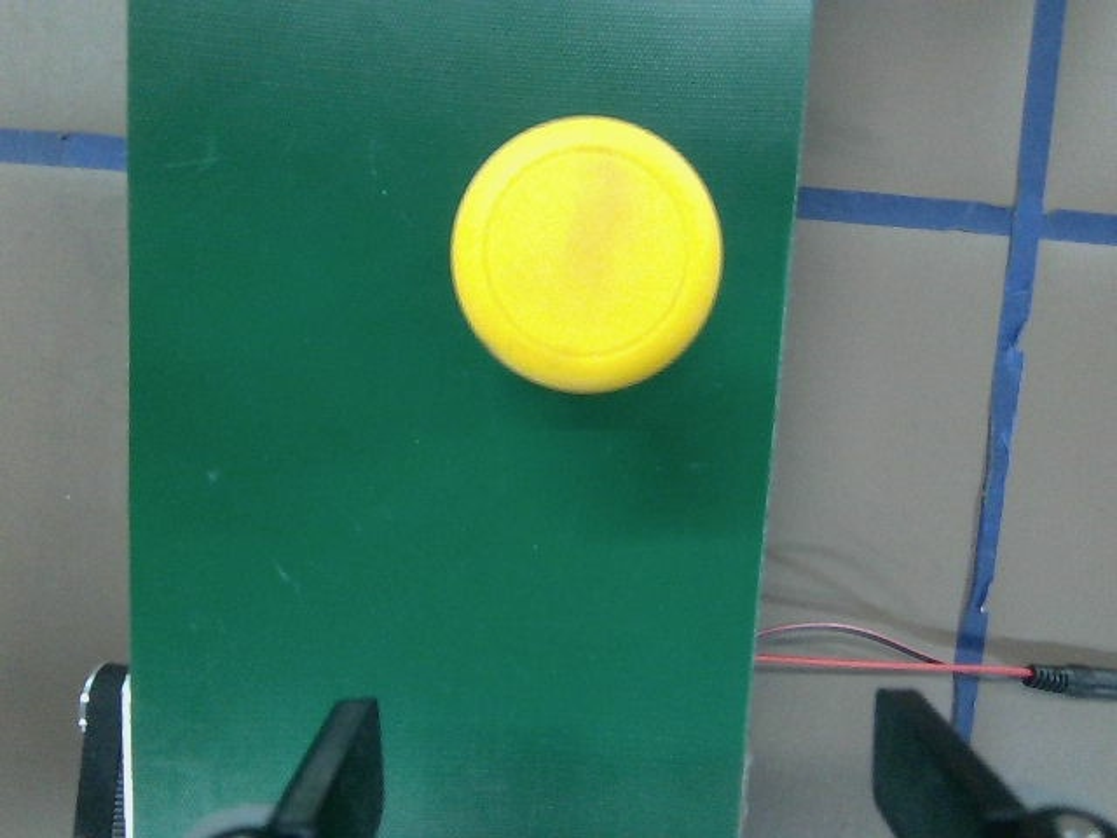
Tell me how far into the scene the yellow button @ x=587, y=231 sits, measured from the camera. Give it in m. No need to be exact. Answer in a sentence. The yellow button @ x=587, y=231 lies at roughly 0.14 m from the camera.
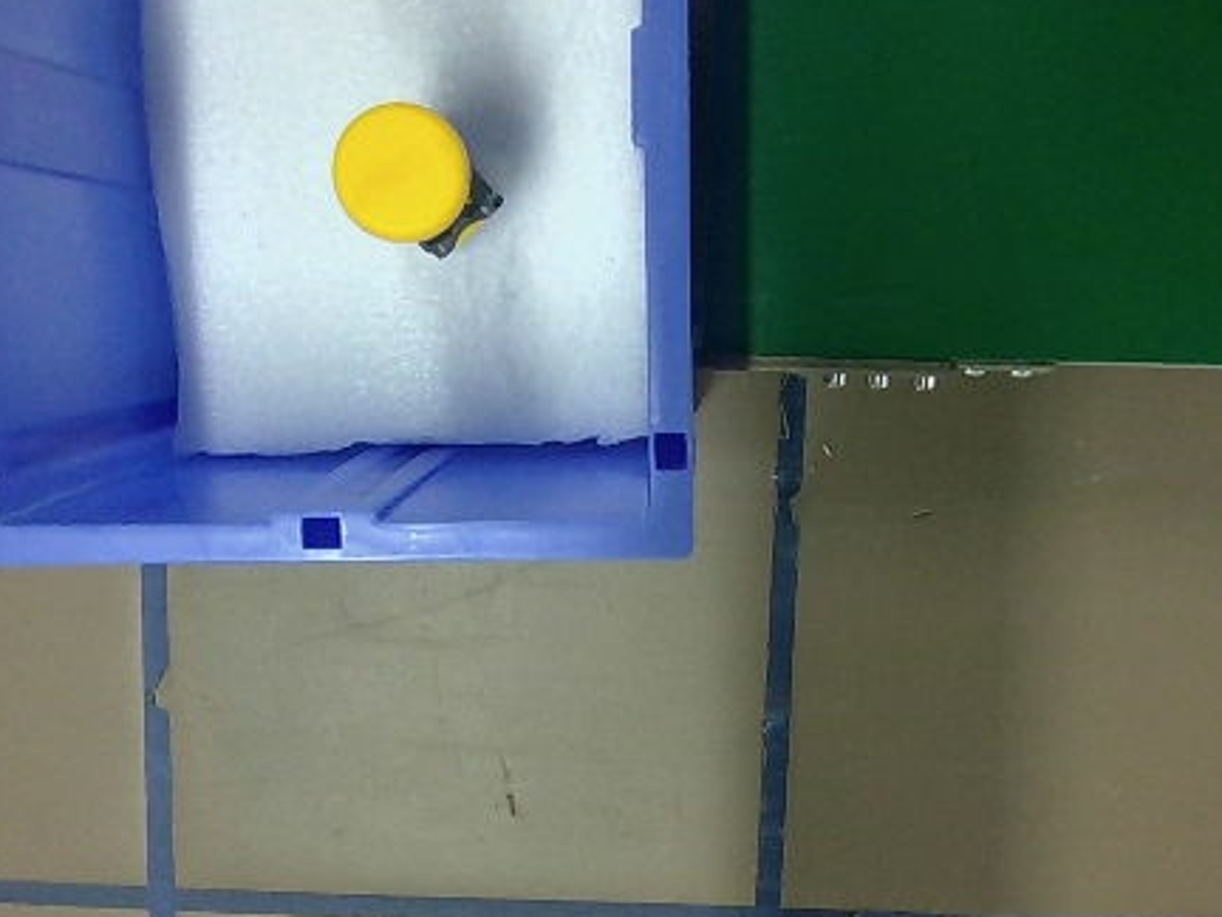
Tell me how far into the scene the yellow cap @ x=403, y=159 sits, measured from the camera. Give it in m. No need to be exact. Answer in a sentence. The yellow cap @ x=403, y=159 lies at roughly 0.37 m from the camera.
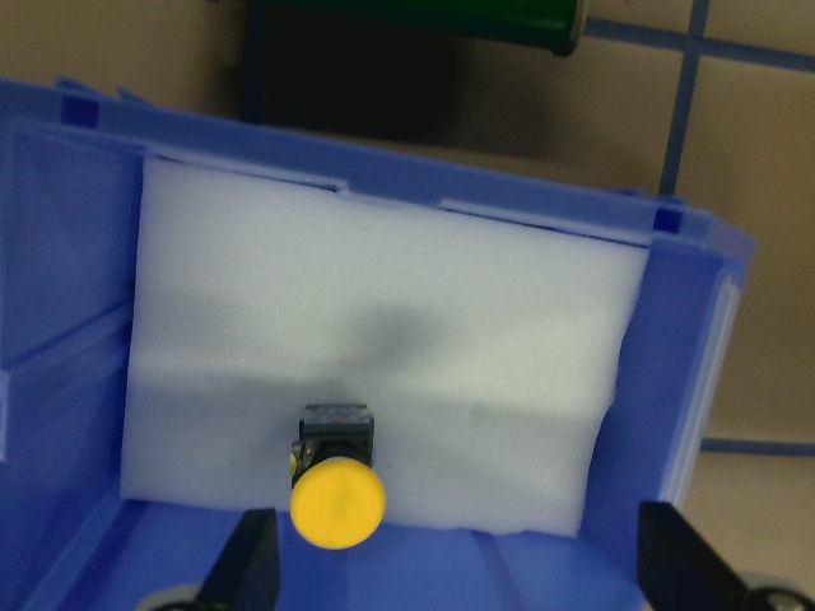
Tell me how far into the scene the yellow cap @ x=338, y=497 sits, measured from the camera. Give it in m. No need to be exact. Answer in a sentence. The yellow cap @ x=338, y=497 lies at roughly 0.24 m from the camera.
